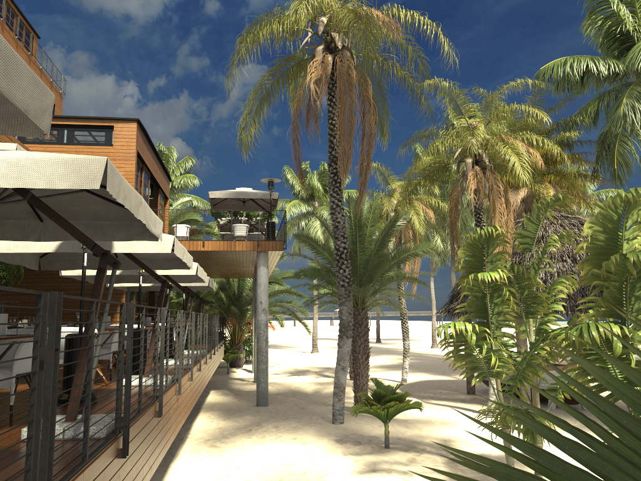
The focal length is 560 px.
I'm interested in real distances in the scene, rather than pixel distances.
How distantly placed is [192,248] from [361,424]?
293 inches

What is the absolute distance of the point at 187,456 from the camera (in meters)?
11.0

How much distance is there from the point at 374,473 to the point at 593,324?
538 cm

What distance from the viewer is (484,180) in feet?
53.2

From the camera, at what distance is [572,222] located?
17.7 meters

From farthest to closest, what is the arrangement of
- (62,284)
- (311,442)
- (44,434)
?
1. (62,284)
2. (311,442)
3. (44,434)

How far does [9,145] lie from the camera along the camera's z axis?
430 cm

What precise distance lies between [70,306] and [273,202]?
7.95m

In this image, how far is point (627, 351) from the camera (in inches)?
223

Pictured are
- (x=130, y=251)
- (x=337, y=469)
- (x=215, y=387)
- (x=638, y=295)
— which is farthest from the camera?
(x=215, y=387)

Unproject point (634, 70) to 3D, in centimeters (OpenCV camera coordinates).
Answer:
(1102, -559, 1947)

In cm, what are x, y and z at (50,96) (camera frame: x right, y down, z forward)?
(-120, -59, 247)

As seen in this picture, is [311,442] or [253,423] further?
[253,423]

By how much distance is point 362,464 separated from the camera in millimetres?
10022

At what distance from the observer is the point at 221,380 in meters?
24.0

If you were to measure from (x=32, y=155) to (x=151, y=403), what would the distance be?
3.12 meters

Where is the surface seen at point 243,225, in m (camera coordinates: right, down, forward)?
(-2.43, -0.13, 17.60)

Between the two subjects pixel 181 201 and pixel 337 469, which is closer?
pixel 337 469

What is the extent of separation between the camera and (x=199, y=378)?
1148cm

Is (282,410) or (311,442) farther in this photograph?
(282,410)

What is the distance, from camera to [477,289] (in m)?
7.99

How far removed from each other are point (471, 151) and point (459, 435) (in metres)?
7.12

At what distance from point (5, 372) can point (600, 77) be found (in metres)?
24.0
